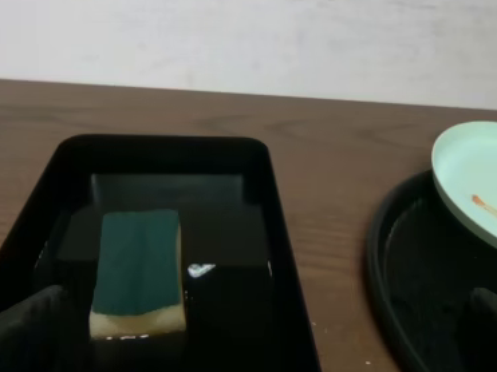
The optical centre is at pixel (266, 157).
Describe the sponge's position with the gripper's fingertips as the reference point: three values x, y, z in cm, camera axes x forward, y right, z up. (17.2, -7.9, -5.6)
